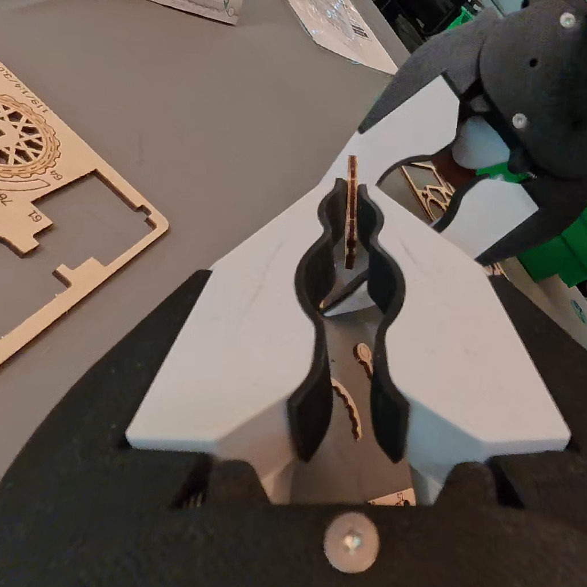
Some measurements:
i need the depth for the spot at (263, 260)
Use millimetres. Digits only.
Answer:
100
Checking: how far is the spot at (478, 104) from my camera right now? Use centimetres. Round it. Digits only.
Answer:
17
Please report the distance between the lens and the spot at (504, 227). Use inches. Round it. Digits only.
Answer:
7
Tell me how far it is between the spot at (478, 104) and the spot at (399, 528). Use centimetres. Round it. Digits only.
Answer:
17
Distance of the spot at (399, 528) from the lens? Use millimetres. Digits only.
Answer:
55
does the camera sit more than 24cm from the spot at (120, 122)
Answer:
no
